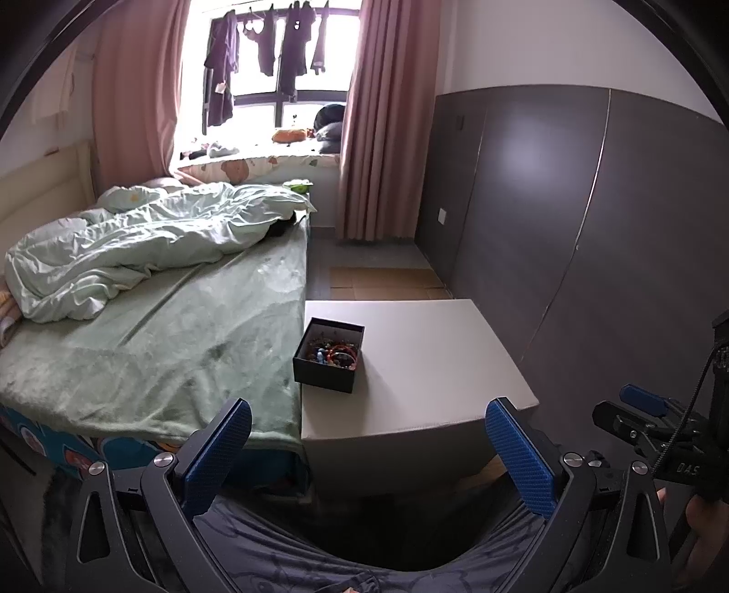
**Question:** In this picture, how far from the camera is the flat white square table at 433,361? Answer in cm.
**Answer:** 53.6 cm

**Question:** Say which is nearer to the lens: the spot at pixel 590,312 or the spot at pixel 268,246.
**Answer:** The spot at pixel 590,312

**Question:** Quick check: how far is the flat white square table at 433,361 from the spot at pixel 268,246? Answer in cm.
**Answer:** 66.8 cm

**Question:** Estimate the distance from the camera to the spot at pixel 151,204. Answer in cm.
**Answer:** 93.7 cm

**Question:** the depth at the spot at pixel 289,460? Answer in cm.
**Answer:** 38.8 cm

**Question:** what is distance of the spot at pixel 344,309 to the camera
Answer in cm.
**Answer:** 64.1 cm

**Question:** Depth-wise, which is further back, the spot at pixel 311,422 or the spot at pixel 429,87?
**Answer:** The spot at pixel 429,87

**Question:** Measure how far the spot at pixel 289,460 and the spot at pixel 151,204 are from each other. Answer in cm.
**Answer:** 127.0 cm

